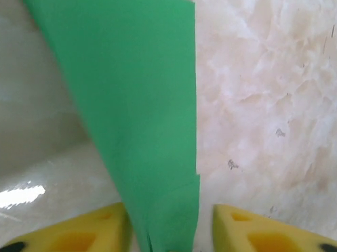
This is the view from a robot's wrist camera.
To point right at the paper plane at 141,89, the image-frame shift for the gripper is up.
To grasp the paper plane at 141,89, the jaws have to slide left.
The gripper's remaining advance to be level with the paper plane at 141,89 is 5.0 centimetres.
